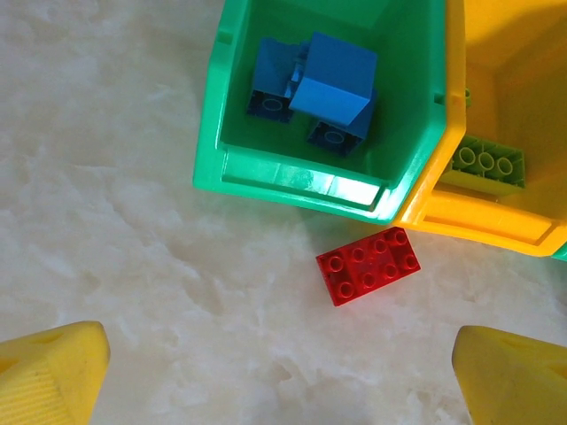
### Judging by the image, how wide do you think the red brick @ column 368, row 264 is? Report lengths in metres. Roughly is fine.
Somewhere near 0.03 metres.

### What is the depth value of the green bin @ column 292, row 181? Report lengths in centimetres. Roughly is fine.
About 20 centimetres.

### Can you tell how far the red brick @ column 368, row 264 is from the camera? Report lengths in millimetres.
Roughly 214 millimetres from the viewpoint.

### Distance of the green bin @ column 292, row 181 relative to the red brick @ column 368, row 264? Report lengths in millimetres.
Best guess: 70 millimetres.

